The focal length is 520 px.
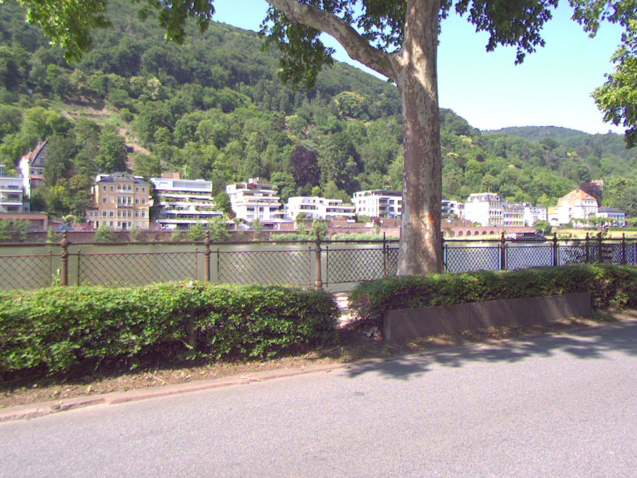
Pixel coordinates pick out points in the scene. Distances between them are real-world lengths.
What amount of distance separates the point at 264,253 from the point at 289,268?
0.64m

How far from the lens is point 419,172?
9346 millimetres

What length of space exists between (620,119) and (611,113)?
9.39ft

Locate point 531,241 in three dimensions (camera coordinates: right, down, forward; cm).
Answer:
(608, 6, 1509)

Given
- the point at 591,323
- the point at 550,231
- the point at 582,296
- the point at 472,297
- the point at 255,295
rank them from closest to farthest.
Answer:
the point at 255,295
the point at 472,297
the point at 591,323
the point at 582,296
the point at 550,231

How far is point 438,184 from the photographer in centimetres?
968

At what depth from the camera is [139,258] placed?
9242mm

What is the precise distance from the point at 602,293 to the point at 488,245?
177 inches

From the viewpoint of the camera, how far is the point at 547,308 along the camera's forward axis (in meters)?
8.87

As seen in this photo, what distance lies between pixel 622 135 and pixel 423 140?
960 inches

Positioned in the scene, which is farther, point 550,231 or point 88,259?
point 550,231

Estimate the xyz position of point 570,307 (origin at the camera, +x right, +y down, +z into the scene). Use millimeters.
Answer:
(4333, 1132, 9153)

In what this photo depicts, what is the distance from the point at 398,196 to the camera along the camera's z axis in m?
9.57

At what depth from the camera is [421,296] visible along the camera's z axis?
748 cm

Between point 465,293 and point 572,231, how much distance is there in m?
12.9

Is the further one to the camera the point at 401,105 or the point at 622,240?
the point at 622,240

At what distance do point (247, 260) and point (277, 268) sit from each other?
0.68 metres

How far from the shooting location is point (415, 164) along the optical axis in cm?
933

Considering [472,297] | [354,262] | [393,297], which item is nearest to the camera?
[393,297]

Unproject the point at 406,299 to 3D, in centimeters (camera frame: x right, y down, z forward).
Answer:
(120, 79, 720)

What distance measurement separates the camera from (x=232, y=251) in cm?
1025

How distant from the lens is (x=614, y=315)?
9336 millimetres

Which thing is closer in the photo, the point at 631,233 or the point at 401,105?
the point at 401,105
